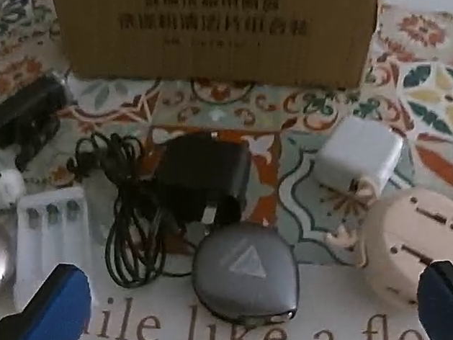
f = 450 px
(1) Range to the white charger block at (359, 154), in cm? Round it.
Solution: 26 centimetres
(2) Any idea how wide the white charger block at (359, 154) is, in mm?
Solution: 43 millimetres
